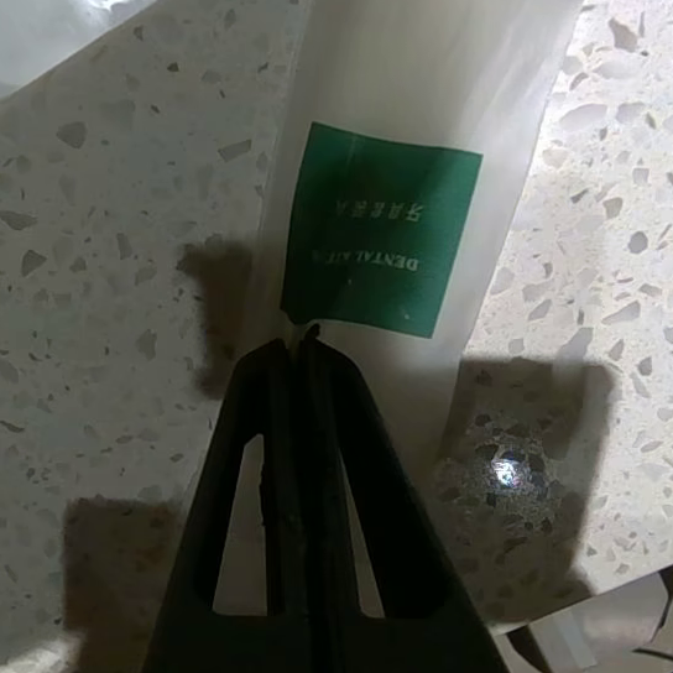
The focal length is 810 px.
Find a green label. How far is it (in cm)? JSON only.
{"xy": [382, 196], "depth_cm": 11.8}
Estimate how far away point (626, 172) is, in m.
0.121
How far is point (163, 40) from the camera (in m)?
0.117
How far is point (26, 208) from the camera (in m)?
0.128
